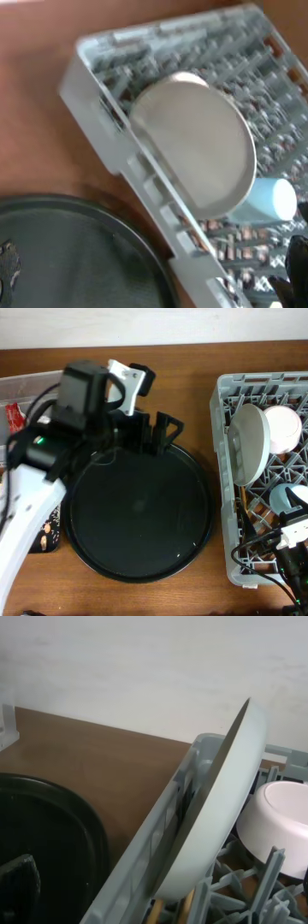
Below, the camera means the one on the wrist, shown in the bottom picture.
What's the spacing between the jaw tips and the plate at 226,804? A rough figure will do.
~3 inches
